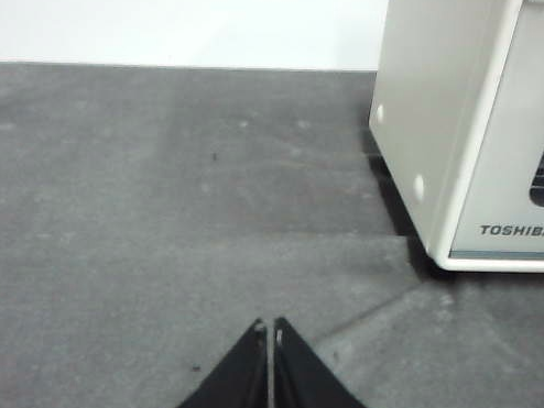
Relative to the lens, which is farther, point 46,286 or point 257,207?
point 257,207

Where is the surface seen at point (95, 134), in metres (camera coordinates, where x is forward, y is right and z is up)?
(0.494, -0.174, 0.068)

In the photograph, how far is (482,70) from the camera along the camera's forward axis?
0.234 m

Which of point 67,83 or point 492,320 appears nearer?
point 492,320

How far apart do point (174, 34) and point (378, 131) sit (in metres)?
0.361

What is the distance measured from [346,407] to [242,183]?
35.0cm

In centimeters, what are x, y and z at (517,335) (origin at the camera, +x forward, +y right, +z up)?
(28.5, 14.0, -7.5)

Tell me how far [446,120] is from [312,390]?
22.4 centimetres

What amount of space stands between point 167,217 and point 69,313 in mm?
110

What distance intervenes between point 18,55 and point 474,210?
0.631 metres

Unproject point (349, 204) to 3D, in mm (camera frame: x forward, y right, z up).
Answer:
(400, 62, 0)

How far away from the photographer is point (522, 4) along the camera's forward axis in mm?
215

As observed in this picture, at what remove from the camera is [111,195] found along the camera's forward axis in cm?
39.9

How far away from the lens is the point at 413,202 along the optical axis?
1.078ft

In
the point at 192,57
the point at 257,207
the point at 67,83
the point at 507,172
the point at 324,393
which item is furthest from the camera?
the point at 192,57

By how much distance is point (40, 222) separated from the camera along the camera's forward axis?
363 millimetres

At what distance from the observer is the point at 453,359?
268 mm

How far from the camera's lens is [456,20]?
10.45 inches

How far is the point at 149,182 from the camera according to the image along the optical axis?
1.372 feet

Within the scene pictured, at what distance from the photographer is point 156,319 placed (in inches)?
11.23

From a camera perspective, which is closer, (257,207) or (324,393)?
(324,393)

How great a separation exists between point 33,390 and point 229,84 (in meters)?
0.471

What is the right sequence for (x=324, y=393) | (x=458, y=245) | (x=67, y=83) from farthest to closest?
(x=67, y=83), (x=458, y=245), (x=324, y=393)
